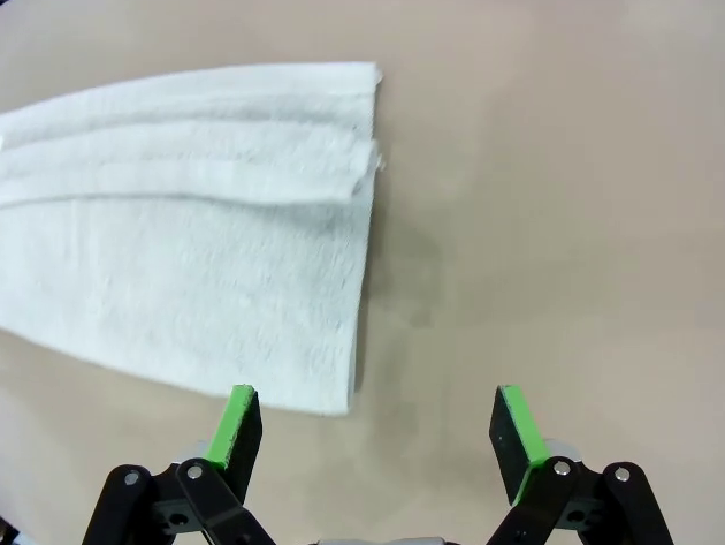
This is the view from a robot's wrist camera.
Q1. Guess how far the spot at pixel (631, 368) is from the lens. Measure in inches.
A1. 6.9 in

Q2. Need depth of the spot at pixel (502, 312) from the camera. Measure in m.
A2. 0.182 m

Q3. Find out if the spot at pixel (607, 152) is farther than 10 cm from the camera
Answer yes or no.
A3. yes

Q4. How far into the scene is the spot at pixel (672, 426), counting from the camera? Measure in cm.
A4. 17.6 cm

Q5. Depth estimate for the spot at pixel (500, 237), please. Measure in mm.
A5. 176 mm

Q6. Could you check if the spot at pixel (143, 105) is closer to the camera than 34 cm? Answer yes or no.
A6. yes

